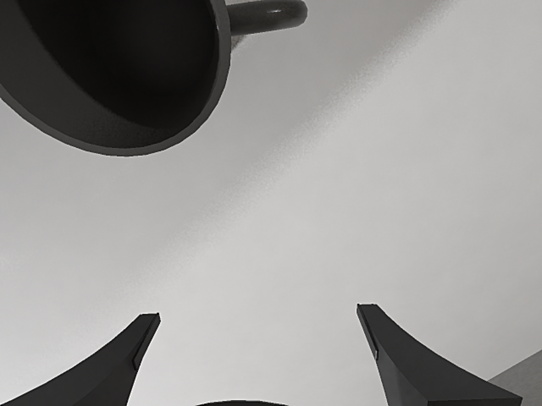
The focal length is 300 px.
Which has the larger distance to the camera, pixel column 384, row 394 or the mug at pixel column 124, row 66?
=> pixel column 384, row 394
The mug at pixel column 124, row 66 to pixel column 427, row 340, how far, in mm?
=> 441 mm
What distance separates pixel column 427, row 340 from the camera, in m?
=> 0.390 m
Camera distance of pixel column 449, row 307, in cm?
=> 36.4 cm
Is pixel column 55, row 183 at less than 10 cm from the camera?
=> no
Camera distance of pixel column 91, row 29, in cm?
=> 16.8 cm
